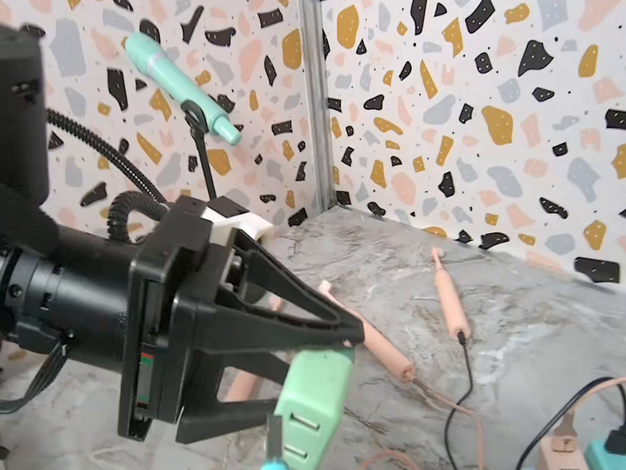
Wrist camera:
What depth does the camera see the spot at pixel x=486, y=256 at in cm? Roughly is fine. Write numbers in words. seventy centimetres
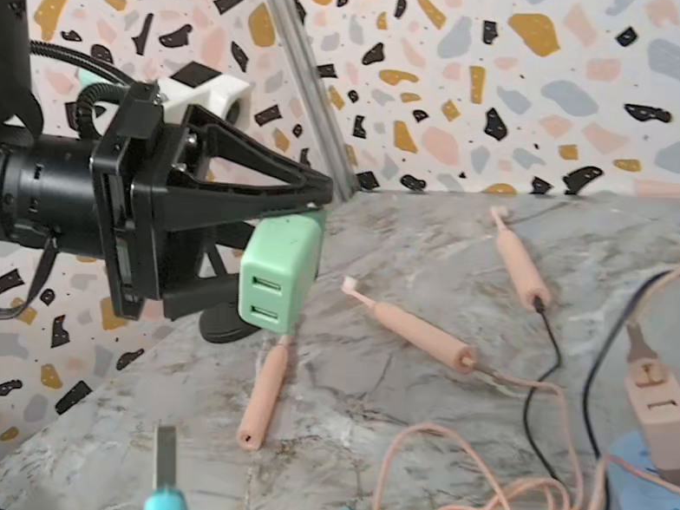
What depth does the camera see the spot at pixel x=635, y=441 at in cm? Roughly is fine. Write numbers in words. forty-three centimetres
